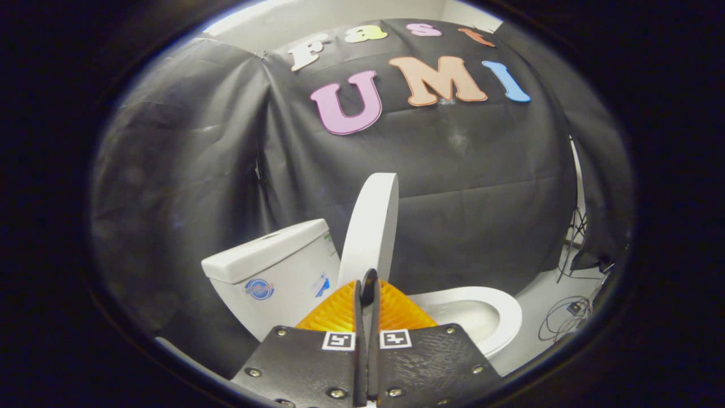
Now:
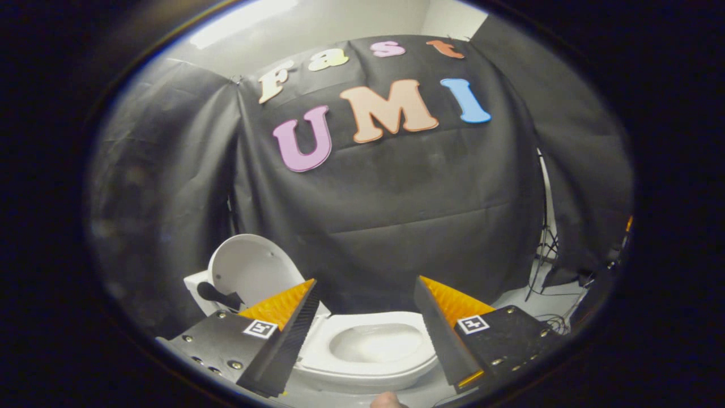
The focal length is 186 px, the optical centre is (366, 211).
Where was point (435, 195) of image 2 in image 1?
[491, 163]
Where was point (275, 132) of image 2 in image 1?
[313, 96]
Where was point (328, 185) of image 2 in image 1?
[377, 148]
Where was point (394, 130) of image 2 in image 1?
[448, 98]
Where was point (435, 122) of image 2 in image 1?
[484, 96]
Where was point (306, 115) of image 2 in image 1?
[350, 79]
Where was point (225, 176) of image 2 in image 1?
[253, 141]
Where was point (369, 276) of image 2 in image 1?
[421, 250]
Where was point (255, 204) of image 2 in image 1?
[289, 170]
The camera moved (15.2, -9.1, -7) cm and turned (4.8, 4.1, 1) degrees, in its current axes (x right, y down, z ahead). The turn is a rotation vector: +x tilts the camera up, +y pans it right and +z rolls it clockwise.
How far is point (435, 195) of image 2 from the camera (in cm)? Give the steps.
Match in image 1: (491, 163)
Lens distortion: too large to triangulate
Depth by eye ~ 66.5 cm
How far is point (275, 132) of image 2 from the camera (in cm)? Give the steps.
Match in image 1: (313, 96)
Lens distortion: too large to triangulate
Depth by eye ~ 78.6 cm
